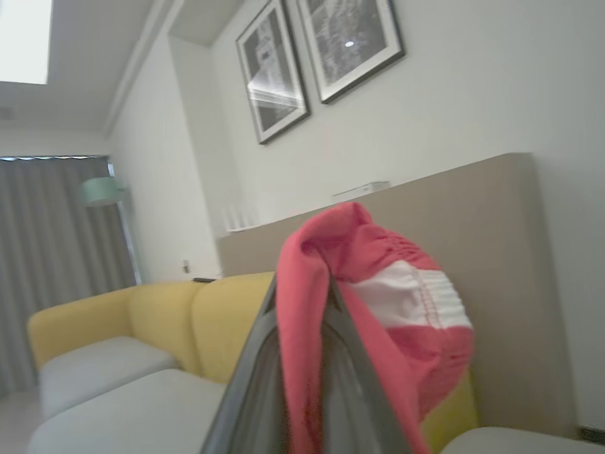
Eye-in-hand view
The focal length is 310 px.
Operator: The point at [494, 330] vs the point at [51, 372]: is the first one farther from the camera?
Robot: no
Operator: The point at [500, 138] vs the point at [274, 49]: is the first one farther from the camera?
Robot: no
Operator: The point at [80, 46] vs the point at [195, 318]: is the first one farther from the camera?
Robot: yes
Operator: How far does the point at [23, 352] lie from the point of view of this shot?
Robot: 252 cm
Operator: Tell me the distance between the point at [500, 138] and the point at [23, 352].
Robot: 369 cm
